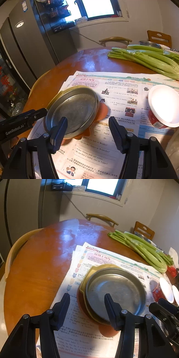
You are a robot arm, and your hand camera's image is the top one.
Which sits further from the lens, the surface at column 36, row 36 or the surface at column 148, row 79?
Answer:
the surface at column 36, row 36
From where this photo was taken, how far away is the surface at column 72, row 67 (m)?
Answer:
approx. 0.457 m
At what distance from the camera does the surface at column 155, row 89 appear (m)?
Answer:
approx. 0.148 m
please estimate depth for the surface at column 86, row 91
Measure in m.
Answer:
approx. 0.219 m
What's the z-distance of the surface at column 32, row 74 from the camera (m)?
Answer:
approx. 1.056 m
So how far away from us is the surface at column 111, row 108 in this picture (m)?
Answer:
approx. 0.208 m
